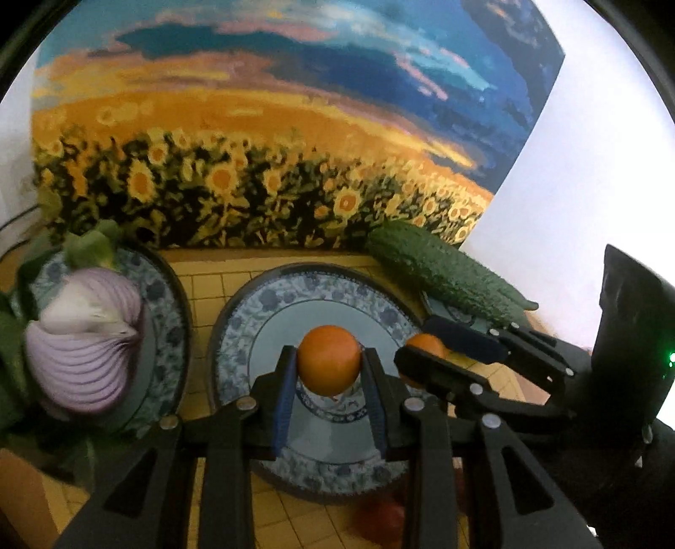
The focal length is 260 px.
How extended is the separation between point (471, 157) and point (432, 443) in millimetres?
278

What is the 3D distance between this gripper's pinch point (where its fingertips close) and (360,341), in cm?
7.1

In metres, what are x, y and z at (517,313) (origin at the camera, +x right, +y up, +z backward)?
(0.236, -0.031, -0.255)

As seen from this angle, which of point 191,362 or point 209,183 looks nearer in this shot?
point 191,362

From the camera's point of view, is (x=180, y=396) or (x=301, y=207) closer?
(x=180, y=396)

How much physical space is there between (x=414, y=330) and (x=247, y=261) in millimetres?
154

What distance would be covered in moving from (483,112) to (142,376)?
35.5 cm

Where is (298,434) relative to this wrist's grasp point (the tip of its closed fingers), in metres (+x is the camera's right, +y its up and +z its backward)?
(-0.016, -0.053, -0.006)

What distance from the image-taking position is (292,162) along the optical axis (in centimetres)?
17.6

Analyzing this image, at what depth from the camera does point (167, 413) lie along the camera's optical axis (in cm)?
10.7

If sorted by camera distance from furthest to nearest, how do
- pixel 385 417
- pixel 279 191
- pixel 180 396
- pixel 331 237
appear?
pixel 331 237 > pixel 279 191 > pixel 180 396 > pixel 385 417

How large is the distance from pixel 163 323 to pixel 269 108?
0.513 feet

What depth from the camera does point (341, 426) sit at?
0.491ft

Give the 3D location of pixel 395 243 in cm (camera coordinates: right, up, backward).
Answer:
(5.9, 3.8, -21.2)

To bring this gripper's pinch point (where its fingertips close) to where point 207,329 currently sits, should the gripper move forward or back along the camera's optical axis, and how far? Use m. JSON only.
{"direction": "forward", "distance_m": 0.030}

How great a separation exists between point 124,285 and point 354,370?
0.438ft

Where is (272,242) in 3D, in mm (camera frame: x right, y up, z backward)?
(-49, 41, -227)

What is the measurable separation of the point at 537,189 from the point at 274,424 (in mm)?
435

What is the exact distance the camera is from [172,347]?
0.134m

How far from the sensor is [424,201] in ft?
0.831

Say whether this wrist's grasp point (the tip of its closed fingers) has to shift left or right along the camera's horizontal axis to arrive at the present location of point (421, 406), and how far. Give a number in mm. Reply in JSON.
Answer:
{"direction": "right", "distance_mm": 32}

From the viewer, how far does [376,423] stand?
0.081 meters

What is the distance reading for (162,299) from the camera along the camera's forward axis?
14.8 centimetres

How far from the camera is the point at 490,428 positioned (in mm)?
60

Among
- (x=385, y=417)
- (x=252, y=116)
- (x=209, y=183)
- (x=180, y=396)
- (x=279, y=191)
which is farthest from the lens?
(x=279, y=191)

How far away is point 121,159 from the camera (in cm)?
11.8

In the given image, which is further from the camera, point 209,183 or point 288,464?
point 209,183
